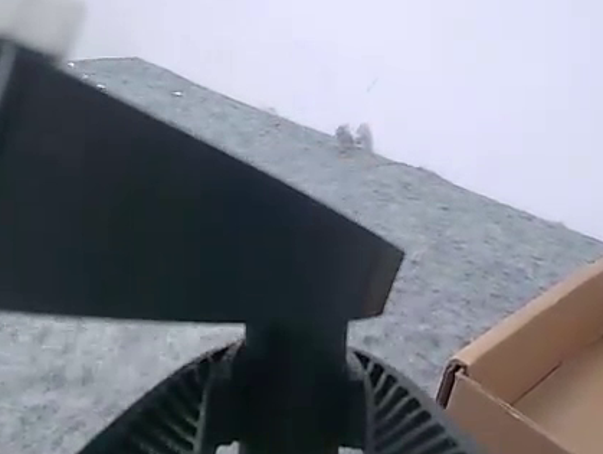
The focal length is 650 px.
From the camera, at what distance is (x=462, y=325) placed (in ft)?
0.951

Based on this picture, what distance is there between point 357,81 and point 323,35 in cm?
4.8

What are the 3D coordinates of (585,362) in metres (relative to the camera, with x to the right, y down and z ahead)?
(0.118, 0.057, 0.267)

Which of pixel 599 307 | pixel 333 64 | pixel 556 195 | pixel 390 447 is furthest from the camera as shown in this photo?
pixel 333 64

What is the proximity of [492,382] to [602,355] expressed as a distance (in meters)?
0.097

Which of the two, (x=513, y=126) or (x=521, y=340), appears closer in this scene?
(x=521, y=340)

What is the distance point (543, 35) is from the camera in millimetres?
406

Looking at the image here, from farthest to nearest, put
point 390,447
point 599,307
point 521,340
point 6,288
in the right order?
point 599,307
point 521,340
point 390,447
point 6,288

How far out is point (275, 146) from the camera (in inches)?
18.88

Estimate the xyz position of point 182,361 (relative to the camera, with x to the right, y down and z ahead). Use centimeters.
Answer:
(-4.4, 4.9, 24.1)

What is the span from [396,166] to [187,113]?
17.4 cm

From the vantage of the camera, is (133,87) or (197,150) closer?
(197,150)

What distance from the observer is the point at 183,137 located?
2.87 inches

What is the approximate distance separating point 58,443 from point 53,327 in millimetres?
61

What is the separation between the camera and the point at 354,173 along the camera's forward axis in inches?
17.71

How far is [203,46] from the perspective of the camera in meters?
0.600

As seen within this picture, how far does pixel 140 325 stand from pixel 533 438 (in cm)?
15.5

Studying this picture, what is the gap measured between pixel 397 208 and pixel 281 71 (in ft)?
0.662

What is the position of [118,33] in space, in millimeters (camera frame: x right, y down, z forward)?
(-186, -197, 673)

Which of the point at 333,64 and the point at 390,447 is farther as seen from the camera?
the point at 333,64

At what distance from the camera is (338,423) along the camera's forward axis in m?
0.117

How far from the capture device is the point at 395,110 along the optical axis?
486 mm

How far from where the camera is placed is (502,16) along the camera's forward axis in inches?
16.55
